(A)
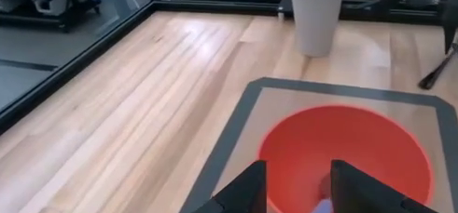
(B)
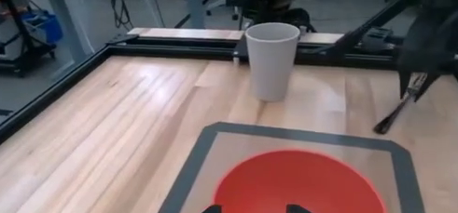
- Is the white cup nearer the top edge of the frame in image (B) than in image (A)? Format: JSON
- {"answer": "no"}
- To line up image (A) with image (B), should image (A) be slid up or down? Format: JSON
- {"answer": "down"}
